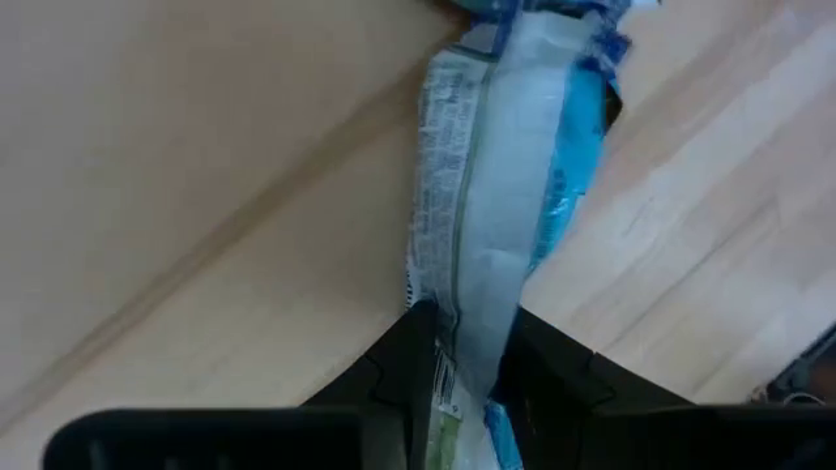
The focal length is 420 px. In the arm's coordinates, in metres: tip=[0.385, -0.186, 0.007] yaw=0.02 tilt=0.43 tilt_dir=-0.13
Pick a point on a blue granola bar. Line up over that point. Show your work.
Blue granola bar: pixel (490, 248)
Spot straight below the gripper: (436, 288)
Error right in the picture ~ -0.003 m
Error up in the picture ~ 0.026 m
Picture right, in the arm's axes = (cos(yaw), sin(yaw)) = (cos(0.02), sin(0.02)) = (1.000, 0.020)
Picture up, in the arm's axes = (-sin(yaw), cos(yaw)) = (-0.020, 1.000)
Move = error right * picture right + error up * picture up = -0.003 * (1.000, 0.020) + 0.026 * (-0.020, 1.000) = (-0.004, 0.026) m
Goal = tip + move = (0.385, -0.186) + (-0.004, 0.026) = (0.381, -0.160) m
Length of the move = sqrt((-0.004)**2 + 0.026**2) = 0.026 m
Already lined up (within 0.02 m)? 0.026 >= 0.02, so no
